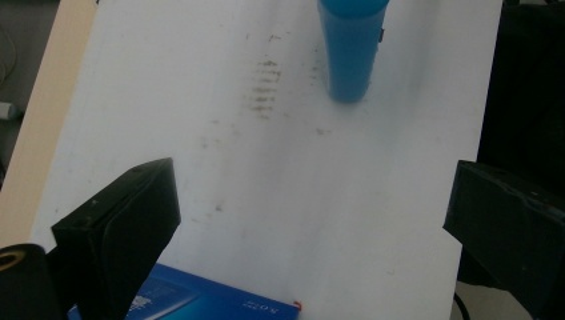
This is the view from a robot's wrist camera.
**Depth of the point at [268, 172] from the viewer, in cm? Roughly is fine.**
about 33 cm

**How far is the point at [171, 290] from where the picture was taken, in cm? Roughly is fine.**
about 27 cm

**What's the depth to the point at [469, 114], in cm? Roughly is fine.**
about 30 cm

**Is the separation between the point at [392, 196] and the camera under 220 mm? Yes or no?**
no

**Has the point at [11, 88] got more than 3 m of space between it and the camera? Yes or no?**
no

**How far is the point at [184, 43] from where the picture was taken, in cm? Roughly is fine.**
about 37 cm

